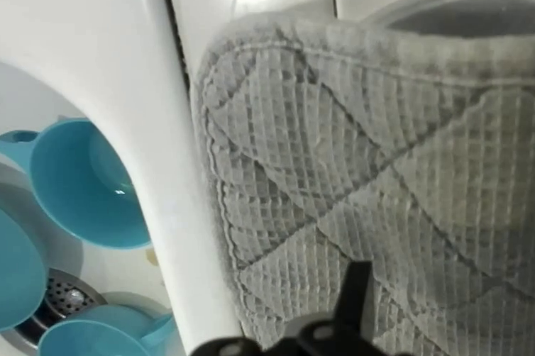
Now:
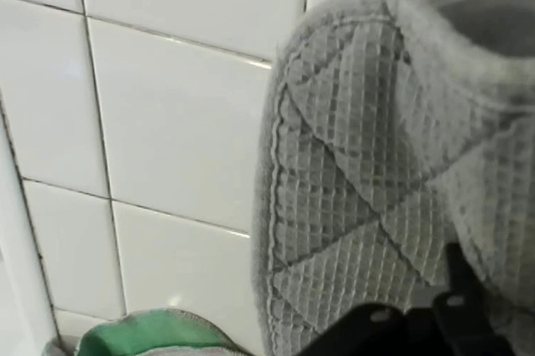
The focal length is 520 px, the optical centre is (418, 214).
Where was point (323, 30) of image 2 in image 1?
moved
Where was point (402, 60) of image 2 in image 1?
moved
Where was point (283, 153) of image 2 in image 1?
moved
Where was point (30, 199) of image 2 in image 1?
out of view
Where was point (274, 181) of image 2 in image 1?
moved
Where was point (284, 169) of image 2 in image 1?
moved
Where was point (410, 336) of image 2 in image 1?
on the gripper
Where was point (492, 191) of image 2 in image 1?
moved
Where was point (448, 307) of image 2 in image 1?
on the gripper
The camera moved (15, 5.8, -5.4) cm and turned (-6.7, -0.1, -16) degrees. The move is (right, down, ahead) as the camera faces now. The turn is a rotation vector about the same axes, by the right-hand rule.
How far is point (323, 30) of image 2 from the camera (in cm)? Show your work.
Match in image 1: it moved, so can't triangulate
Depth ≈ 13.1 cm
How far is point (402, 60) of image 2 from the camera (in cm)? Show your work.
Match in image 1: it moved, so can't triangulate
Depth ≈ 12.8 cm
